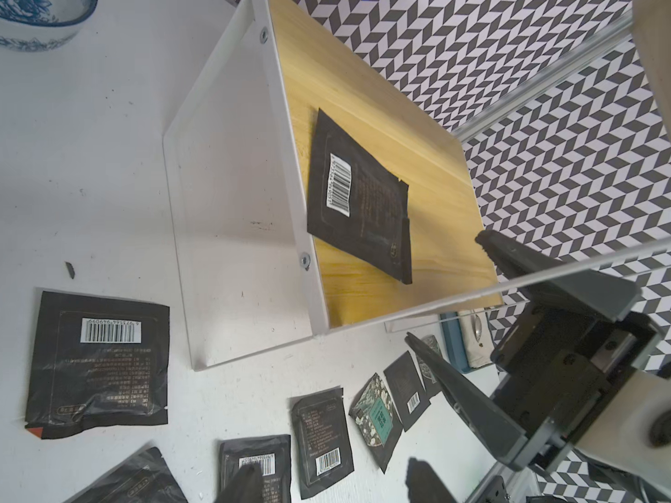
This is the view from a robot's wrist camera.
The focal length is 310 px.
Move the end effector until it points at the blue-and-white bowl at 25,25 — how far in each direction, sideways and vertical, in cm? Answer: Left: 18.1 centimetres, then up: 14.0 centimetres
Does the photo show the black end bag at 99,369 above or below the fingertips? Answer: Above
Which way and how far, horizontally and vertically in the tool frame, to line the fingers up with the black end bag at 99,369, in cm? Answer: Left: 15.6 centimetres, then down: 5.8 centimetres
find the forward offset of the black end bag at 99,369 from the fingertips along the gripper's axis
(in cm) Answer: ~11.0 centimetres
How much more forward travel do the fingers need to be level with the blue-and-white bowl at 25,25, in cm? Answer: ~17.9 centimetres
